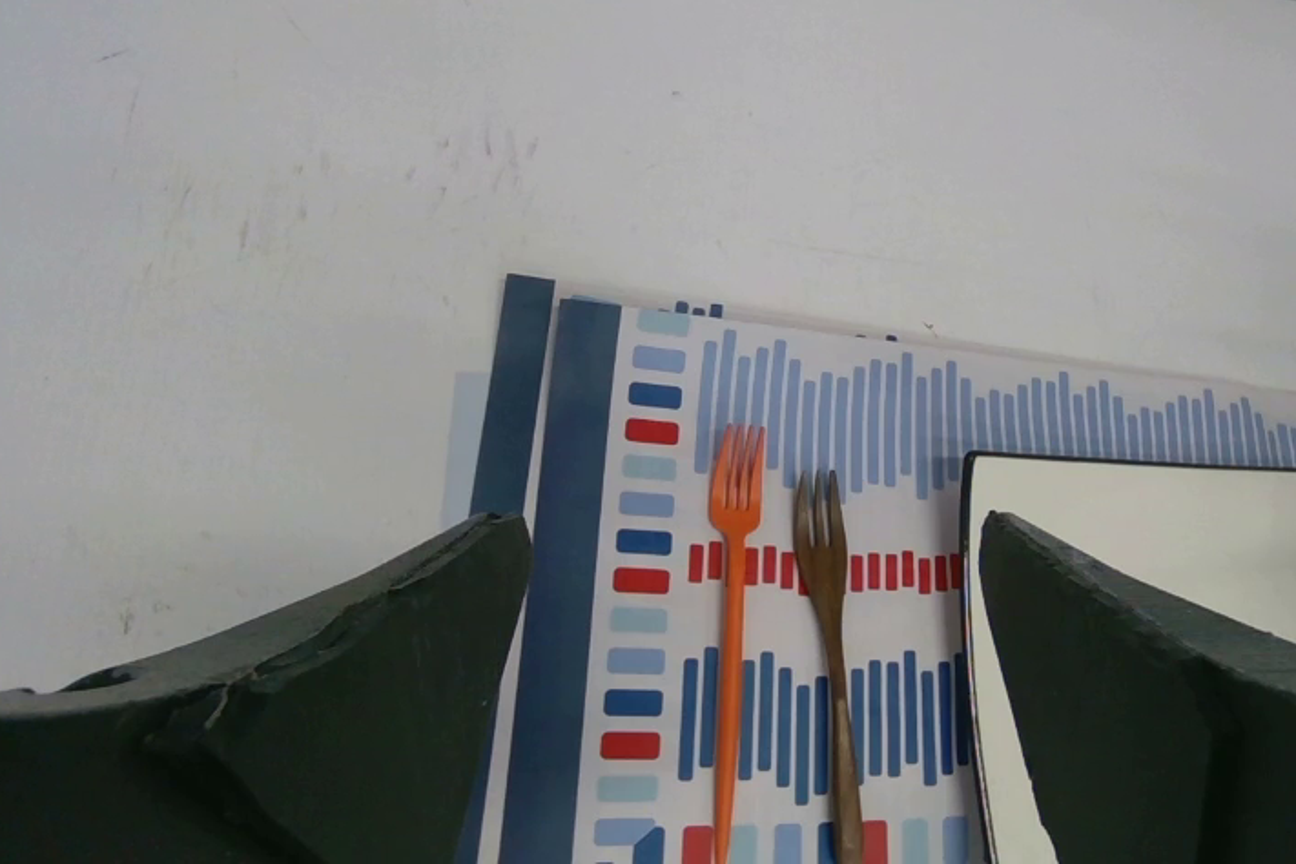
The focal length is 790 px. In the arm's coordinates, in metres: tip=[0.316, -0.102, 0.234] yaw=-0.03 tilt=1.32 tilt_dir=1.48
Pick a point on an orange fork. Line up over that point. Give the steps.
Orange fork: at (737, 471)
Going straight down, the gripper lands at: (639, 674)
Error right in the picture ~ 0.037 m
Error up in the picture ~ 0.089 m
Picture right, in the arm's axes = (cos(yaw), sin(yaw)) = (cos(-0.03), sin(-0.03)) = (1.000, -0.030)
Picture up, in the arm's axes = (-sin(yaw), cos(yaw)) = (0.030, 1.000)
Move = error right * picture right + error up * picture up = 0.037 * (1.000, -0.030) + 0.089 * (0.030, 1.000) = (0.040, 0.088) m
Target = tip + move = (0.316, -0.102) + (0.040, 0.088) = (0.356, -0.014) m
Distance to move = sqrt(0.040**2 + 0.088**2) = 0.097 m
Lined up before moving (within 0.02 m)? 0.097 >= 0.02, so no
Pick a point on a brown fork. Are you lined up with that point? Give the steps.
Brown fork: at (817, 509)
Going straight down, the gripper lands at: (639, 674)
Error right in the picture ~ 0.076 m
Error up in the picture ~ 0.075 m
Picture right, in the arm's axes = (cos(yaw), sin(yaw)) = (cos(-0.03), sin(-0.03)) = (1.000, -0.030)
Picture up, in the arm's axes = (-sin(yaw), cos(yaw)) = (0.030, 1.000)
Move = error right * picture right + error up * picture up = 0.076 * (1.000, -0.030) + 0.075 * (0.030, 1.000) = (0.078, 0.073) m
Target = tip + move = (0.316, -0.102) + (0.078, 0.073) = (0.394, -0.029) m
Distance to move = sqrt(0.078**2 + 0.073**2) = 0.107 m
Lined up (within 0.02 m)? 0.107 >= 0.02, so no
